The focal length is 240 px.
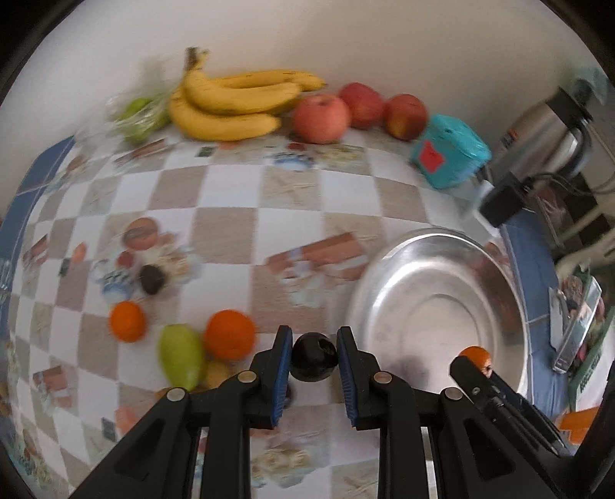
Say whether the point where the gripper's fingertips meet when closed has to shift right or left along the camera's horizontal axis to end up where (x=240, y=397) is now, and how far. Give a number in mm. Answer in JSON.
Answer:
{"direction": "left", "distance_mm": 23}

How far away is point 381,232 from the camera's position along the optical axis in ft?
0.78

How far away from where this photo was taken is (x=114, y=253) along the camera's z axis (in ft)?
0.63

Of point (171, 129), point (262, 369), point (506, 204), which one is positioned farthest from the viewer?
point (171, 129)

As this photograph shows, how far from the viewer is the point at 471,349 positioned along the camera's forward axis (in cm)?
14.3

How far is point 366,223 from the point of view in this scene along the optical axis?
0.786ft

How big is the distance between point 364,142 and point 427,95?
7.60 inches

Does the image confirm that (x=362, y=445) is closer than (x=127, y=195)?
Yes

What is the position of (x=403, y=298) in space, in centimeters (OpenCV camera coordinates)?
(8.9, 2.7, 21.5)

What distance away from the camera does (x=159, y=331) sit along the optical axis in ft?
0.57

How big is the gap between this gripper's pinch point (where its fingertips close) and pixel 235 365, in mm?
87

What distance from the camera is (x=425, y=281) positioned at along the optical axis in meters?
0.22

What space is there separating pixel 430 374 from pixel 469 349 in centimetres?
6.2

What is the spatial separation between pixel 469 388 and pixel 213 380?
17.7 cm

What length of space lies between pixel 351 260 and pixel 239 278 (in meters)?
0.10

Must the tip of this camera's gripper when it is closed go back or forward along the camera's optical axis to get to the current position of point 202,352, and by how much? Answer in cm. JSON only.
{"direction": "forward", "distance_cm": 2.4}

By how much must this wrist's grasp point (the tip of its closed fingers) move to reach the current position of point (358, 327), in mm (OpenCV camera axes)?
(36, 9, 43)

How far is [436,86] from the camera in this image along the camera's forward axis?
283mm

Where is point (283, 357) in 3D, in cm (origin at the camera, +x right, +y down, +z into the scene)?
(-1.2, 3.7, 9.4)

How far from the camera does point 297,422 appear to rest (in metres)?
0.16

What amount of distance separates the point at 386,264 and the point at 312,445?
16.8cm

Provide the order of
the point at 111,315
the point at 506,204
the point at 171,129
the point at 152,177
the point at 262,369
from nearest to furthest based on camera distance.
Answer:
the point at 262,369, the point at 111,315, the point at 506,204, the point at 152,177, the point at 171,129

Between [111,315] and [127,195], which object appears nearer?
[111,315]

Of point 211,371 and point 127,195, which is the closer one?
point 211,371

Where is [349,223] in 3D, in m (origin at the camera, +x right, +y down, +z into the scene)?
(0.040, -0.048, 0.237)

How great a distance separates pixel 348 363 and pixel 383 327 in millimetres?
123

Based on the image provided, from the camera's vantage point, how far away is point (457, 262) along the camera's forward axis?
0.749 ft
